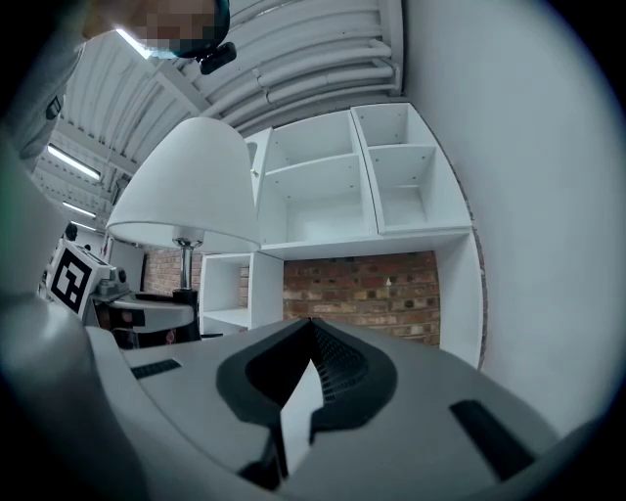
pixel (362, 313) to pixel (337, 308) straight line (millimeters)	115
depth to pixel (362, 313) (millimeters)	622
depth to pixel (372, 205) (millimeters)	408
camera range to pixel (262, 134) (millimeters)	621
